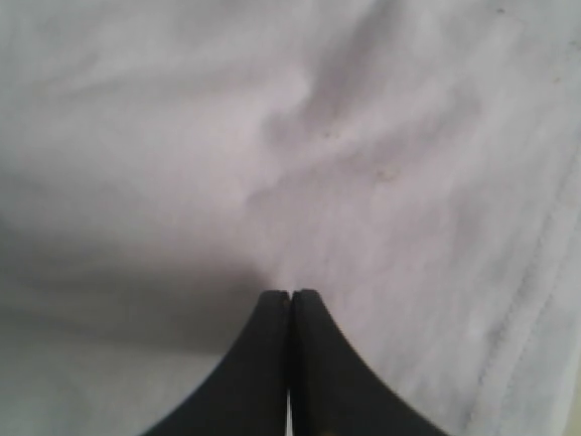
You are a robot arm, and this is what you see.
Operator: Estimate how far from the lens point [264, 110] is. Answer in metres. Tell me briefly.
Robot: Maybe 0.135 meters.
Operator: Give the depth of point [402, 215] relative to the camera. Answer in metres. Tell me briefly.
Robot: Roughly 0.143 meters.
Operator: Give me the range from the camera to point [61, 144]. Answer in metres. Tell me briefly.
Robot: Point [61, 144] sits about 0.132 meters away.
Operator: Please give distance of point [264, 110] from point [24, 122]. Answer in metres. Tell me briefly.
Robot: 0.064 meters
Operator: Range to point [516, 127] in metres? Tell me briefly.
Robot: About 0.141 meters from the camera.
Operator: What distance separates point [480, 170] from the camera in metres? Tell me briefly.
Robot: Looks like 0.142 meters.
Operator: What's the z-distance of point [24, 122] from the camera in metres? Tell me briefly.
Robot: Roughly 0.132 meters from the viewpoint.
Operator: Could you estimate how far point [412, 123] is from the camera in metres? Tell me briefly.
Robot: Point [412, 123] sits about 0.140 meters away.
